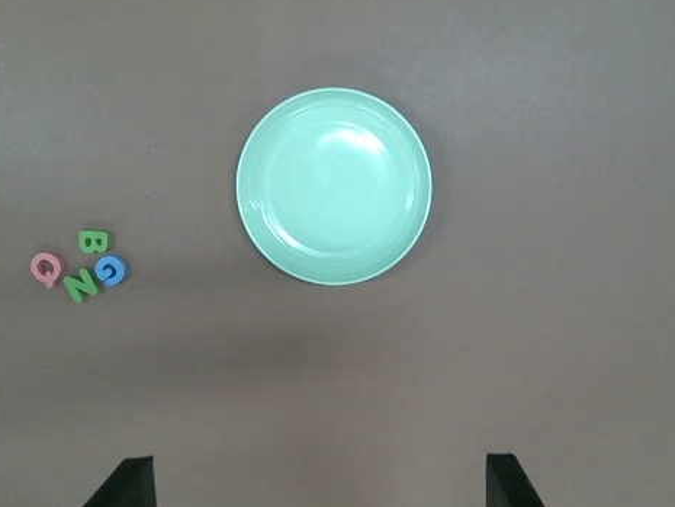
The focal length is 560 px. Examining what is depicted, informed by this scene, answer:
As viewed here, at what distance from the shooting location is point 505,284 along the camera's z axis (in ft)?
1.972

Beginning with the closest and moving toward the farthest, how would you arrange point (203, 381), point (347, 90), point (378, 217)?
point (347, 90) < point (378, 217) < point (203, 381)

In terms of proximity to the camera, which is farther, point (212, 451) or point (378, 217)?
point (212, 451)

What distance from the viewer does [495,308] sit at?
606 mm

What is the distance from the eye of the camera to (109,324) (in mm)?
631

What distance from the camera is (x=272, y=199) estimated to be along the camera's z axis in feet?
1.951

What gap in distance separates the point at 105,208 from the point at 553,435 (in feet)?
1.825

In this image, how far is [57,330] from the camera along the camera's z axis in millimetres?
635

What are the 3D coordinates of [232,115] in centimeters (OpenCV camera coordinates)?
(-10.8, -14.3, 58.9)

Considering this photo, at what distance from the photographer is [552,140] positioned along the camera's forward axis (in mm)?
575

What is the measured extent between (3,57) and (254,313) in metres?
0.371

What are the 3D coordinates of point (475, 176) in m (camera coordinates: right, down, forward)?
(0.145, -0.080, 0.585)

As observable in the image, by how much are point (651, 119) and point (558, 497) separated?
43.2cm

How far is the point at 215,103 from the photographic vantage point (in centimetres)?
58.8

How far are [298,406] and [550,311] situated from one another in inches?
11.77

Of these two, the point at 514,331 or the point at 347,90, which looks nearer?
the point at 347,90

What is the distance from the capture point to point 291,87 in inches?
22.88

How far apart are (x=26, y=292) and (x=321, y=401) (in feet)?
1.143

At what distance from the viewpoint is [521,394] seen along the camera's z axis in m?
0.619

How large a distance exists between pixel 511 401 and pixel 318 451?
226mm

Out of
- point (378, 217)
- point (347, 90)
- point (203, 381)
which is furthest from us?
point (203, 381)

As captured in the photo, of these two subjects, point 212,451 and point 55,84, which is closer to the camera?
point 55,84

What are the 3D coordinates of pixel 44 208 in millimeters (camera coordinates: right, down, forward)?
(-315, -48, 614)
